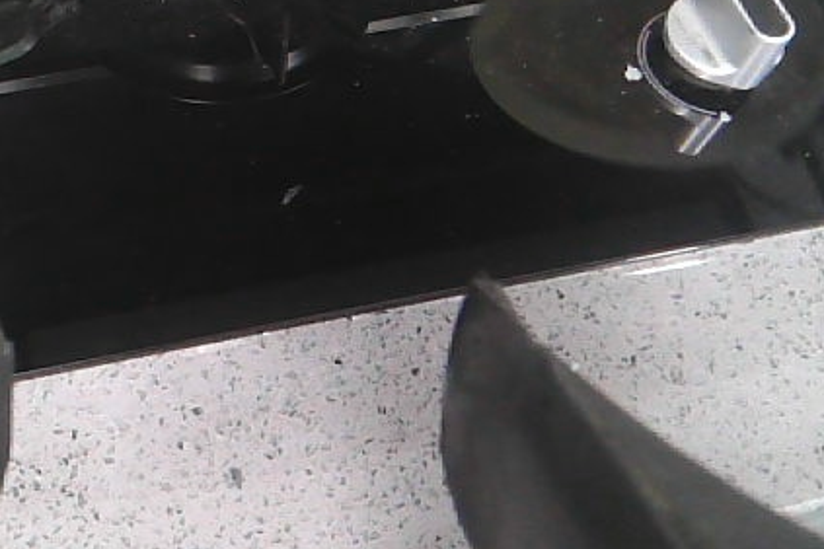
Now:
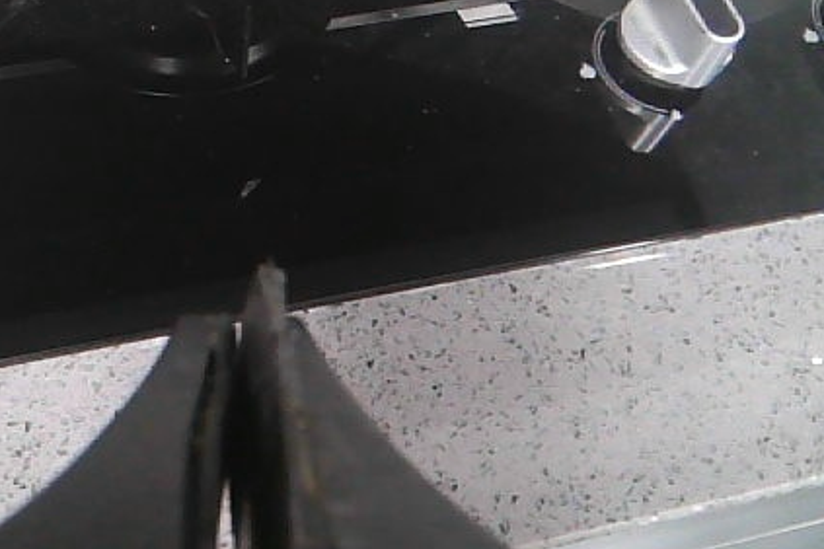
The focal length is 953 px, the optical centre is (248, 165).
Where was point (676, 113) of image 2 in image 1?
[725, 115]
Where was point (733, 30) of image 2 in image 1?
[783, 29]
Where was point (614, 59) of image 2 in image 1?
[660, 61]
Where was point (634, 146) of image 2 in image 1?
[681, 149]
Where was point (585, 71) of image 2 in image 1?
[630, 73]
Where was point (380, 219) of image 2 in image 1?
[423, 224]
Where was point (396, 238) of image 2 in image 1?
[439, 244]
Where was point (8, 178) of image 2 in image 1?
[51, 187]
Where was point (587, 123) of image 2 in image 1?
[633, 126]
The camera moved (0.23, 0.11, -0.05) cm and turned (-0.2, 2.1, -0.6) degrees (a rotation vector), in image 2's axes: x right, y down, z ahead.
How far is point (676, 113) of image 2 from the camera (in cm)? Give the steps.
In image 1: (725, 115)
Lens distortion: small
With the camera's turn undone = (725, 115) rotated by (0.2, -2.1, 0.6) degrees = (683, 117)
Parallax in x = 683 - 676 = 7 px, too small to triangulate
Depth: about 35.7 cm
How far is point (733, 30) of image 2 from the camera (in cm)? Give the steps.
In image 1: (783, 29)
Lens distortion: small
With the camera's turn undone = (783, 29) rotated by (0.2, -2.1, 0.6) degrees = (740, 34)
Parallax in x = 740 - 733 = 7 px, too small to triangulate
Depth: about 33.0 cm
